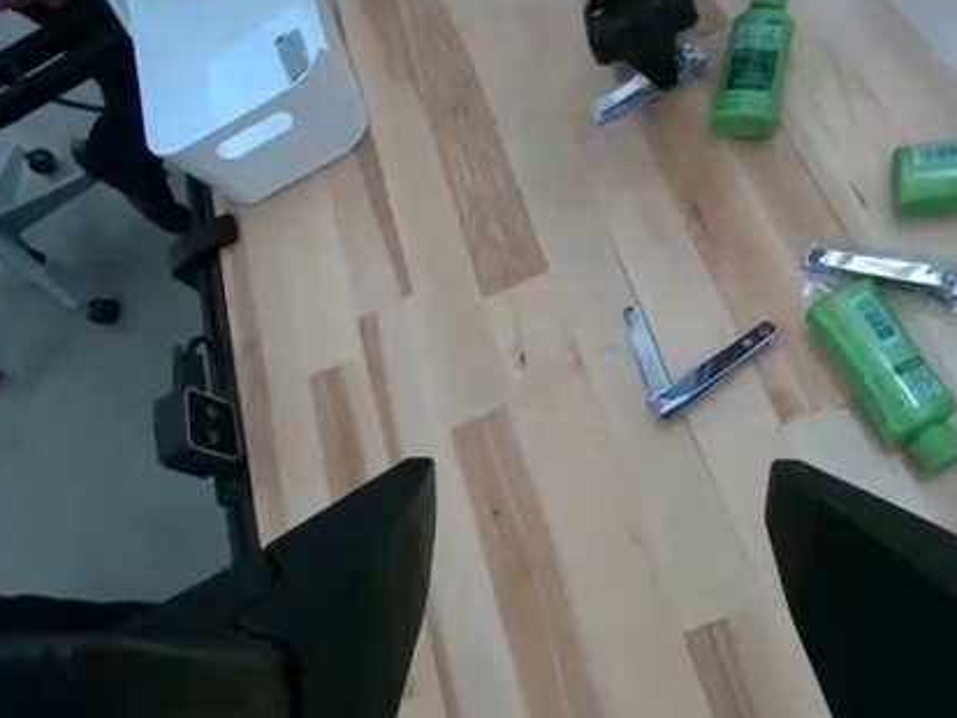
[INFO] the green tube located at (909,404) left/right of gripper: Right
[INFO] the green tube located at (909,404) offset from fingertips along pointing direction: 23.1 cm
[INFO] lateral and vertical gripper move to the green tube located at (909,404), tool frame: Right 16.8 cm, down 8.8 cm
